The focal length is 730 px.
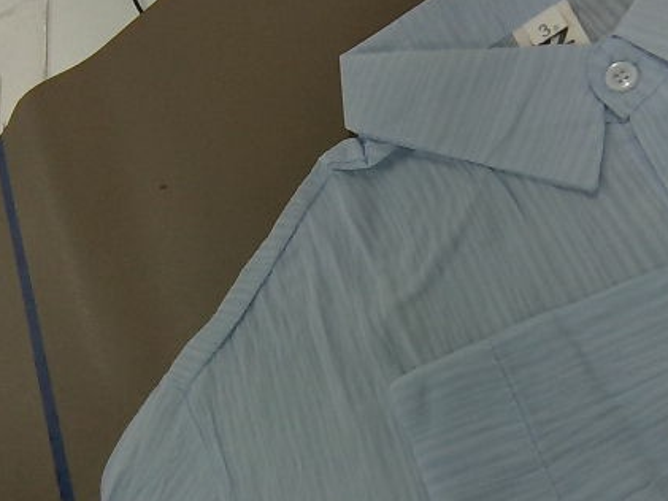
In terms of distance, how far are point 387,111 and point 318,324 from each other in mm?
105

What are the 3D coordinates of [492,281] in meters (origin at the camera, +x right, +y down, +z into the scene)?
(0.066, 0.013, 0.308)

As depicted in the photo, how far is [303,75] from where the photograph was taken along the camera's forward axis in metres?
0.378

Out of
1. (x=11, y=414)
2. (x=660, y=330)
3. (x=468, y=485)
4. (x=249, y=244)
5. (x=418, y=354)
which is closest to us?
(x=660, y=330)

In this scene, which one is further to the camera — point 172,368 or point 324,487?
point 172,368

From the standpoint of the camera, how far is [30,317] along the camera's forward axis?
17.71 inches

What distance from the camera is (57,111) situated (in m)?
0.472

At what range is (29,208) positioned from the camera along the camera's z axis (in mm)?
470

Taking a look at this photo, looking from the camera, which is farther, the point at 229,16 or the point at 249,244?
the point at 229,16

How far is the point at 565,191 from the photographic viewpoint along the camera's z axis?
0.980 feet

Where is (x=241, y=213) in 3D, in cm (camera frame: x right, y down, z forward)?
(-4.8, -1.9, 38.2)

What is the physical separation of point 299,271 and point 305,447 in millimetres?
82

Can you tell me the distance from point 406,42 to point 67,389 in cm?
27.0

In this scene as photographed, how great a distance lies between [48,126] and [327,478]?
0.974ft

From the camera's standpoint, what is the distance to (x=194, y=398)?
1.227 ft

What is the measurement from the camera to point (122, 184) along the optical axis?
0.430 m

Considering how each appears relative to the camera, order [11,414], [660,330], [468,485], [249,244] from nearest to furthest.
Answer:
[660,330]
[468,485]
[249,244]
[11,414]

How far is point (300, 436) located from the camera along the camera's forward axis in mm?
340

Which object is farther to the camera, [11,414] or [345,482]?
[11,414]

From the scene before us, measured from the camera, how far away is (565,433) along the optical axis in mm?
281

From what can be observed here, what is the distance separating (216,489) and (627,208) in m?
0.228

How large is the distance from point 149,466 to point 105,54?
0.254 meters

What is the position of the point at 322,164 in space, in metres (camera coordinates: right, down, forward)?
(-0.005, -0.043, 0.360)
